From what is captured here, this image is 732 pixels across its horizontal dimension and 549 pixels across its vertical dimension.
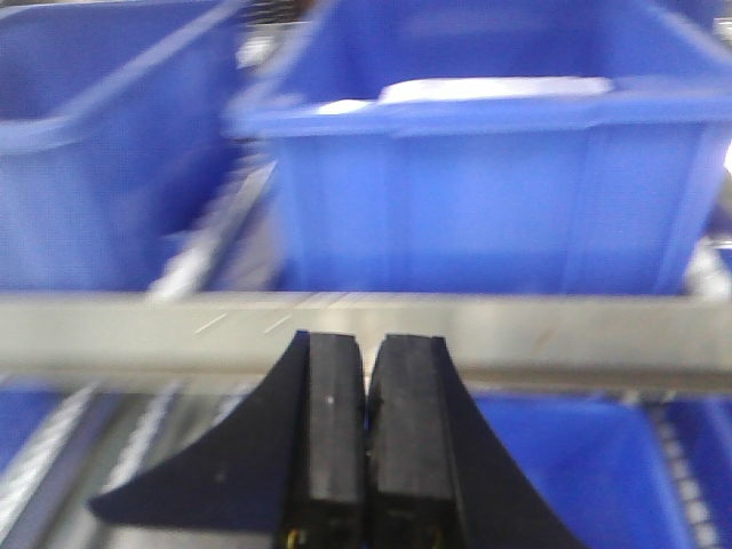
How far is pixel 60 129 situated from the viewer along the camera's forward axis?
40.7cm

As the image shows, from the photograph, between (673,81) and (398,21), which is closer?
(673,81)

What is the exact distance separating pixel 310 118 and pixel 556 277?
0.23m

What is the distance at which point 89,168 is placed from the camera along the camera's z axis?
0.43 meters

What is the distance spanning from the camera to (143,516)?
62 millimetres

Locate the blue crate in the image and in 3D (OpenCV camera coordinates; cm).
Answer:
[480, 184], at (9.4, -4.8, 41.7)

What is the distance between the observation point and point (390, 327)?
0.48m

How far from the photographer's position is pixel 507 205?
42.6 centimetres

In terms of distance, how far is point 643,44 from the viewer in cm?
59.0

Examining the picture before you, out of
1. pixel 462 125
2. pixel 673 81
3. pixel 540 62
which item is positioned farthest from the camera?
pixel 540 62

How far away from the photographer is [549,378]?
0.48 m

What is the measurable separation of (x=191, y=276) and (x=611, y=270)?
1.161 ft

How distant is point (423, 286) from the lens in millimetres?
463

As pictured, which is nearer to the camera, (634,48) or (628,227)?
(628,227)

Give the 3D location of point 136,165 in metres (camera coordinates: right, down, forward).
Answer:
(-0.183, -0.071, 0.481)

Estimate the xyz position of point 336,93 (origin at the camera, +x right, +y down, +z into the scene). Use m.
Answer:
(-0.020, -0.193, 0.698)

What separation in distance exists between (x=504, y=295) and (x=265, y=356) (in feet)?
0.69

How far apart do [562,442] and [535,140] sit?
1.990 feet
